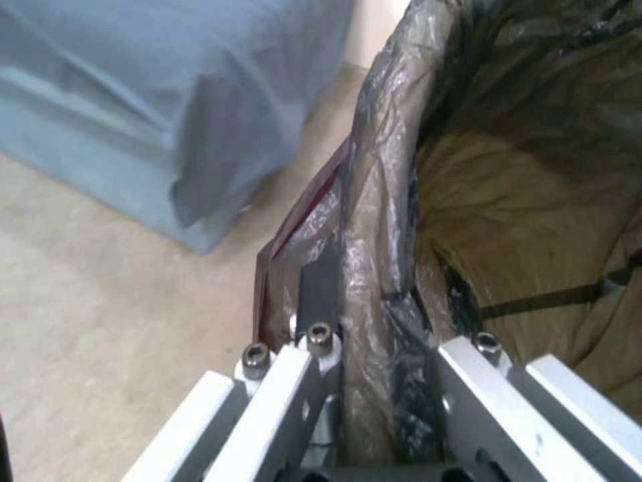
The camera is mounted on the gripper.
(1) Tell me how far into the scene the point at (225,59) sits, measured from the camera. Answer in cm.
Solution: 39.9 cm
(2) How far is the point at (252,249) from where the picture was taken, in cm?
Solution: 60.8 cm
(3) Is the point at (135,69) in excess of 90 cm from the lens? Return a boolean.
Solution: false
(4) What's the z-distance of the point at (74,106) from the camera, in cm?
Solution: 44.1 cm
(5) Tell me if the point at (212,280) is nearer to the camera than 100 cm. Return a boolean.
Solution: true
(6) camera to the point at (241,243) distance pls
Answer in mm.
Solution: 613 mm
